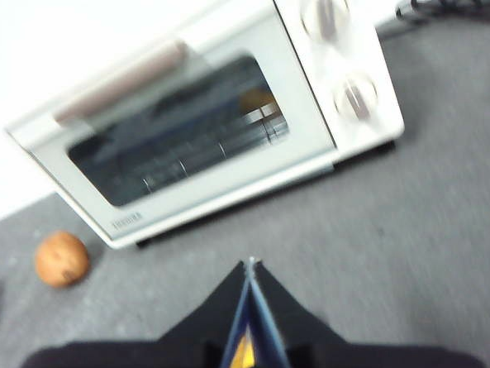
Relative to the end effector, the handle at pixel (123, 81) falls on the left.
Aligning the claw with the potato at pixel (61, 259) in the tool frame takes 243 mm left and 174 mm down.
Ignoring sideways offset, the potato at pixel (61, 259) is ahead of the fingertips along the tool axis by 301 mm.
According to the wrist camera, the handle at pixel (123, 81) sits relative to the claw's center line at 49 mm up.
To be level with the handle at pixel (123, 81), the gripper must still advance 216 mm.
